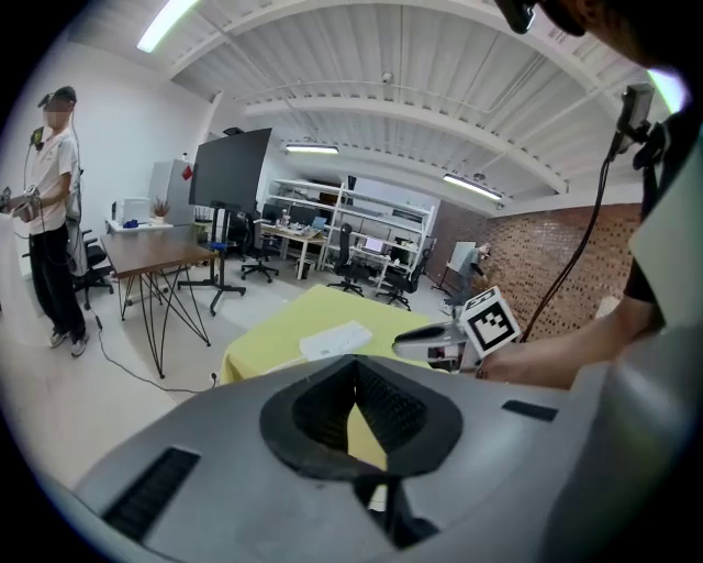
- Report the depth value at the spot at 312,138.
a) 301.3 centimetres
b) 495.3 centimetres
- a)
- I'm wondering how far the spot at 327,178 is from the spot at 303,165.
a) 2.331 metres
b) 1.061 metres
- b)
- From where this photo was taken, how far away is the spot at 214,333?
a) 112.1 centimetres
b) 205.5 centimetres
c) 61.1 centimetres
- a)
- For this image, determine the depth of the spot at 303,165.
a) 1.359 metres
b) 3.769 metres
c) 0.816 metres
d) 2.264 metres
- b)
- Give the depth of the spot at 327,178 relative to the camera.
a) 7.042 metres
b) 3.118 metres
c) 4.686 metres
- c)
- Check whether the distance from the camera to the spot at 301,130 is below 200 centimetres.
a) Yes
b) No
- b)
